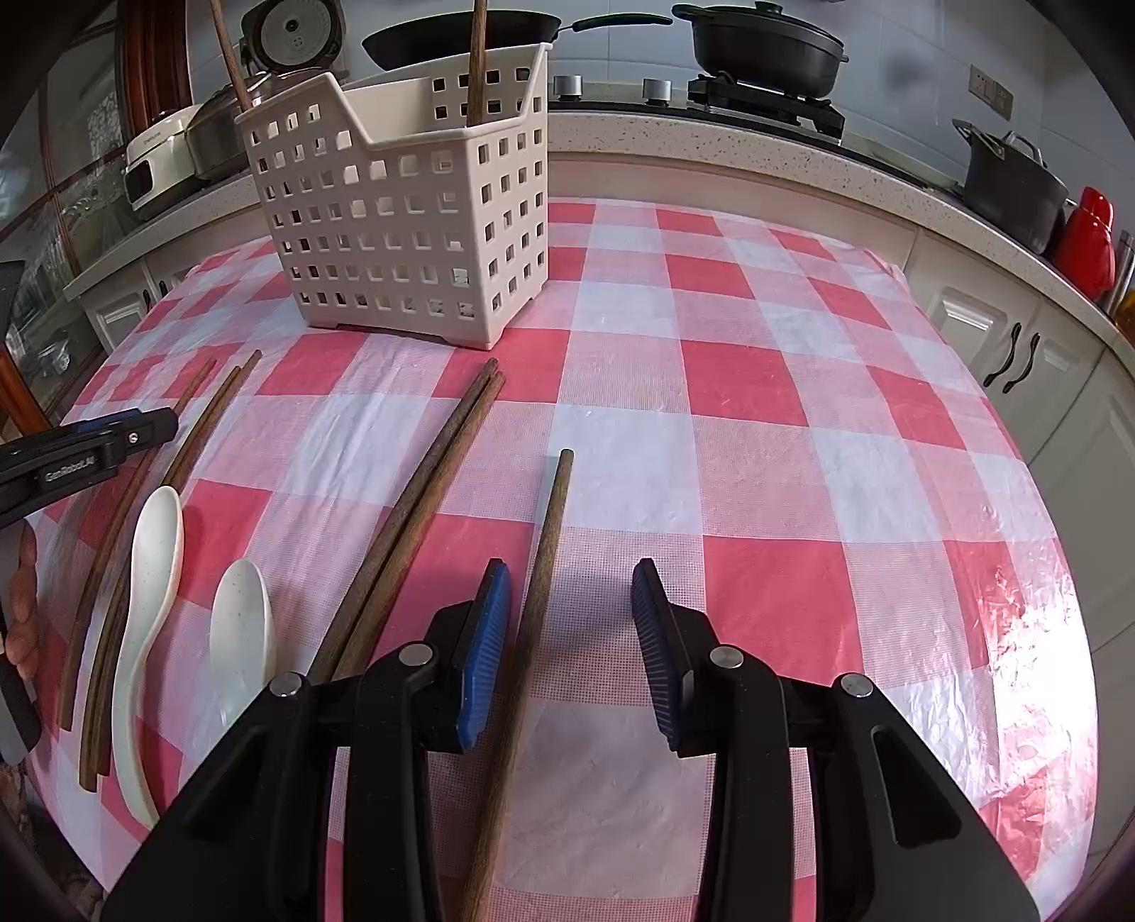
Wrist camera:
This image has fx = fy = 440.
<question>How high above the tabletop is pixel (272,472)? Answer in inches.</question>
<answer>Its height is 0 in.</answer>
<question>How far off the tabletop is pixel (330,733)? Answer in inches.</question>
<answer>Its height is 2 in.</answer>
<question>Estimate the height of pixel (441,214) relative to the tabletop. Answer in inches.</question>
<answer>It's 3 in up.</answer>
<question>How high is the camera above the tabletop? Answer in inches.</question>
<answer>It's 5 in up.</answer>
